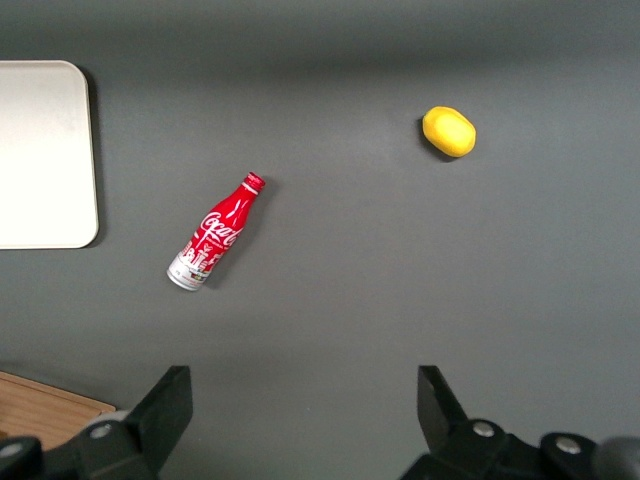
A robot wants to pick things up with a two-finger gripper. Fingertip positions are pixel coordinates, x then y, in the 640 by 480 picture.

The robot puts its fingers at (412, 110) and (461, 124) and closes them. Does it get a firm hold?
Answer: No

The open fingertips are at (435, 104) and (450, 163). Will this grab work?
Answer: Yes

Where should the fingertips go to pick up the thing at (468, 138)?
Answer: [[430, 152], [463, 112]]

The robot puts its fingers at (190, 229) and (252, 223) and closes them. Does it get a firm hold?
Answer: Yes

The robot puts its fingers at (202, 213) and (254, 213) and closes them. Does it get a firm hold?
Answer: Yes

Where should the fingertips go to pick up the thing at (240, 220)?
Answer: [[200, 216], [240, 247]]

